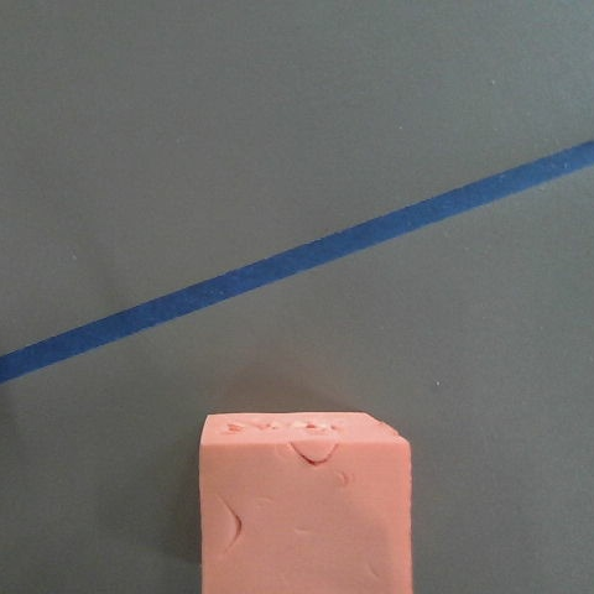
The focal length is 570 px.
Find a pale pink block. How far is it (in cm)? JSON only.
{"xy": [306, 491], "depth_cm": 16.3}
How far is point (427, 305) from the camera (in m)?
0.228
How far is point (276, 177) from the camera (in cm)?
22.8
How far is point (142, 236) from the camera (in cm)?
22.4
